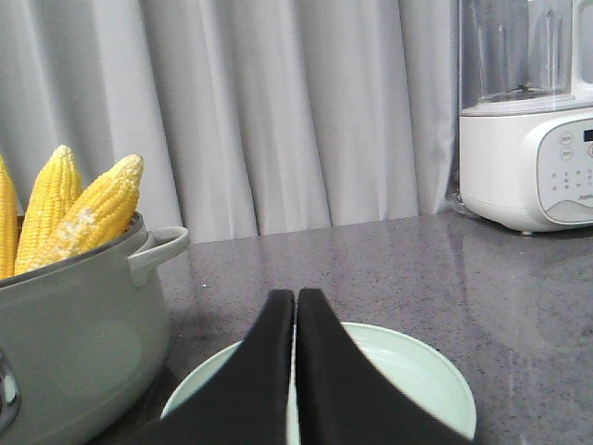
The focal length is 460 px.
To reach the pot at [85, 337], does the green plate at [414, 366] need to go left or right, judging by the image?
left
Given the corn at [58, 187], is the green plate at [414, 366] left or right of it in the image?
right
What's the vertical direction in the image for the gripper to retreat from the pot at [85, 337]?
up
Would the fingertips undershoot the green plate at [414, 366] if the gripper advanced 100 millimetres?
yes
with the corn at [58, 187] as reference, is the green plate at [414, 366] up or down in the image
down
